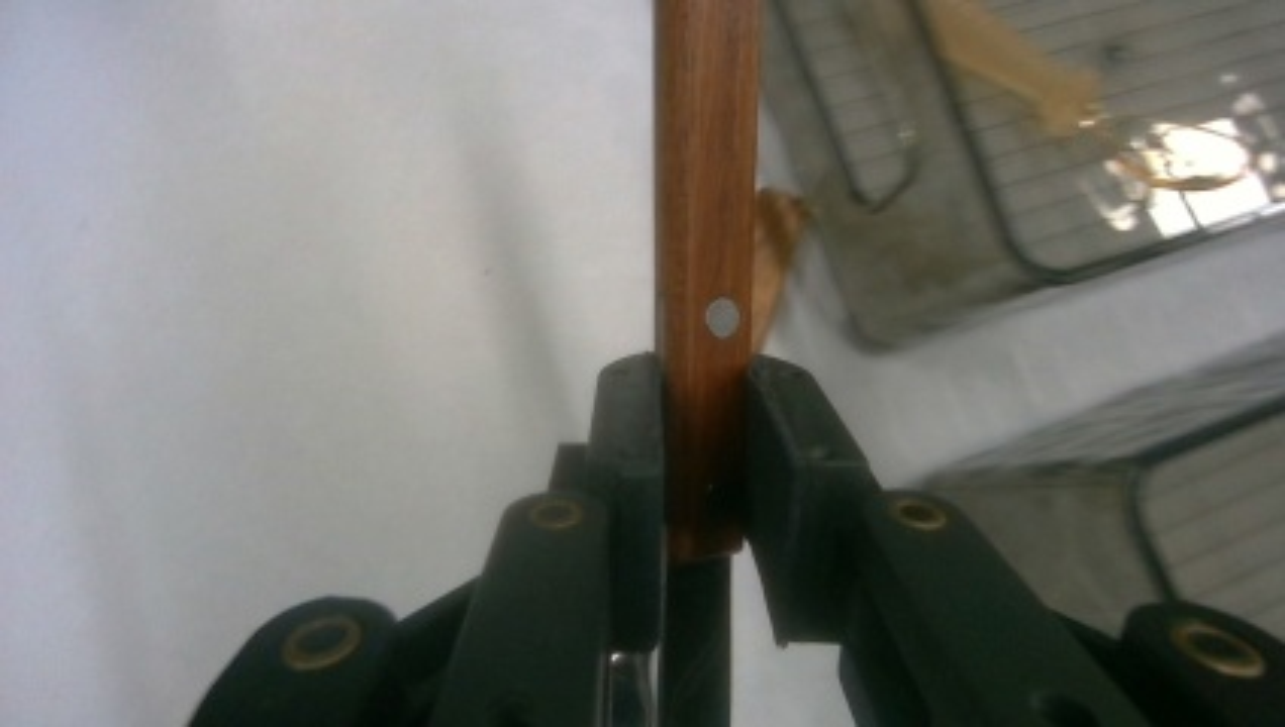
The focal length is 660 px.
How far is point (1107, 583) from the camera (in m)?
0.13
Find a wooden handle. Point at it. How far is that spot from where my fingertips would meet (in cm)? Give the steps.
Where the fingertips would meet: pixel (693, 402), depth ≈ 11.2 cm
Wooden handle: pixel (716, 216), depth ≈ 8.3 cm
Forward = object depth − fingertip depth = 8.3 − 11.2 = -2.9 cm
Right of the fingertips ≈ 0.1 cm
Down from the fingertips ≈ -2.5 cm
Straight-line distance = √(forward² + right² + down²) = √((-2.9)² + 0.1² + (-2.5)²) = 3.8 cm
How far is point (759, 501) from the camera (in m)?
0.08
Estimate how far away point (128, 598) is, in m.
0.17
